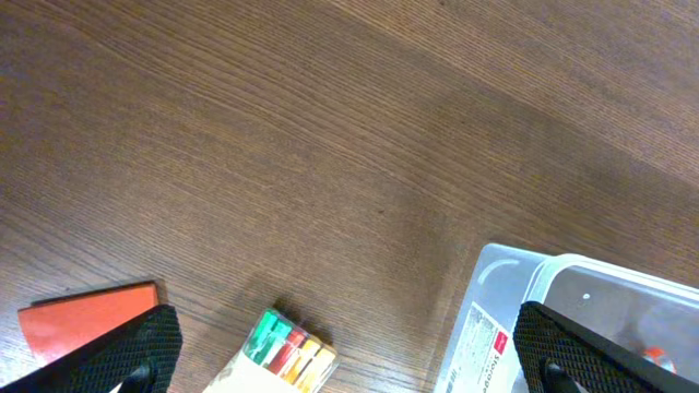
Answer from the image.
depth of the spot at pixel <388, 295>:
11.5 inches
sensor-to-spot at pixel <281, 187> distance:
11.0 inches
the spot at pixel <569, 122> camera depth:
11.7 inches
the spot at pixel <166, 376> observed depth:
3.5 inches
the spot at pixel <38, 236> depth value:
10.4 inches
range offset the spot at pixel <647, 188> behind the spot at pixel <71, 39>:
2.0 inches
